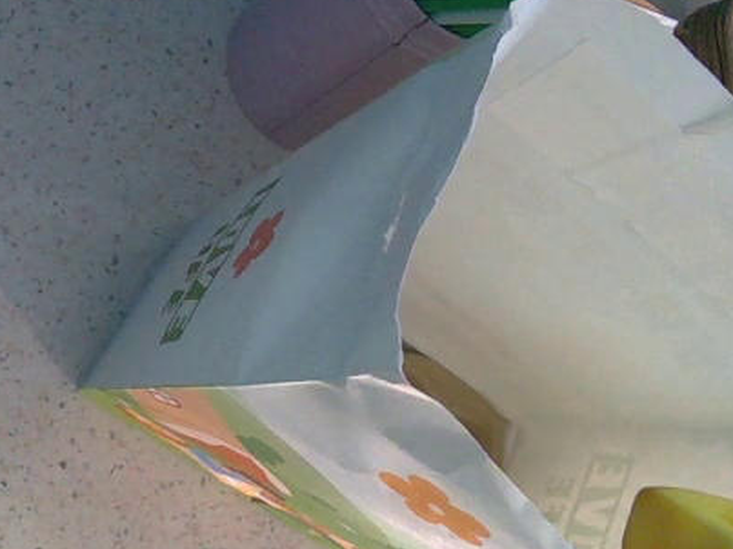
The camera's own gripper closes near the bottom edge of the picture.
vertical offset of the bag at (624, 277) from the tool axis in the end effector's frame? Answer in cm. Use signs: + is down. 4.8
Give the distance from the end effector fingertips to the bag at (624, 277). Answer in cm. 20.9
